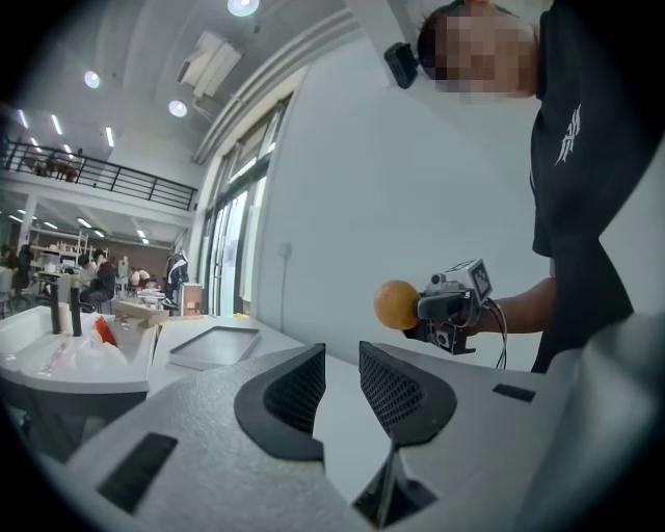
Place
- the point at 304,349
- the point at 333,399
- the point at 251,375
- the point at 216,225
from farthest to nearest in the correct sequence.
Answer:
the point at 216,225 > the point at 333,399 > the point at 304,349 > the point at 251,375

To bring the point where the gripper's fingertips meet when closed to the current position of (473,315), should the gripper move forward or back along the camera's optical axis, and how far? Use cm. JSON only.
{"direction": "forward", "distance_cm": 8.0}

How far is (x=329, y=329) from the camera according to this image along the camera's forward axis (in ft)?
2.49

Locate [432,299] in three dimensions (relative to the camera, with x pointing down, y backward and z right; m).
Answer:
(0.043, -0.176, 0.121)

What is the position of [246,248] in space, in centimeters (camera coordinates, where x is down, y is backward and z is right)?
(-22.9, -197.7, -121.9)

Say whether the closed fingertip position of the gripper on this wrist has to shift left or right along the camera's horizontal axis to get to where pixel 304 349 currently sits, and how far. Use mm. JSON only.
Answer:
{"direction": "left", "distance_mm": 28}

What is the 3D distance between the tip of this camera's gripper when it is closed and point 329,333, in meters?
0.71

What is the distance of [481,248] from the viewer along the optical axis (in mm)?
437

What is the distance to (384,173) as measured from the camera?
0.68 metres

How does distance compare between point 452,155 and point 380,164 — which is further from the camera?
point 380,164

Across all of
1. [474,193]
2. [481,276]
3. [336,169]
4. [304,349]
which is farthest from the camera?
[336,169]

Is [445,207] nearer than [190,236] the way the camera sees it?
Yes

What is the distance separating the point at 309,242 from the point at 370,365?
849 millimetres

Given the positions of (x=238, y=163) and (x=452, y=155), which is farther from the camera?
(x=238, y=163)

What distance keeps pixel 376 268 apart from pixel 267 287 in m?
0.81

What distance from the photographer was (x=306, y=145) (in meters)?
1.05

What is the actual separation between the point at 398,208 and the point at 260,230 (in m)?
1.06

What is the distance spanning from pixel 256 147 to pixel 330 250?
348.4 centimetres

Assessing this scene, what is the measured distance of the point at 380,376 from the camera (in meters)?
0.08

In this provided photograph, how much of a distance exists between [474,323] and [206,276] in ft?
12.65

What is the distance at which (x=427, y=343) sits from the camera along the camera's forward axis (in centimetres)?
50.0

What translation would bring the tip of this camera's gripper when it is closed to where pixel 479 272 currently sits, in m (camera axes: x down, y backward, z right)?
(-0.041, -0.097, 0.231)

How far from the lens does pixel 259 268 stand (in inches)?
46.22

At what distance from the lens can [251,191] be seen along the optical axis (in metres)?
2.07

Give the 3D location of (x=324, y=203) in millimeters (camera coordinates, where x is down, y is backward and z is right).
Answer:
(-360, -866, -64)

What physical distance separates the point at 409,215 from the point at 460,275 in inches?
17.74

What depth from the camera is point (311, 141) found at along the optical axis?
1024 millimetres
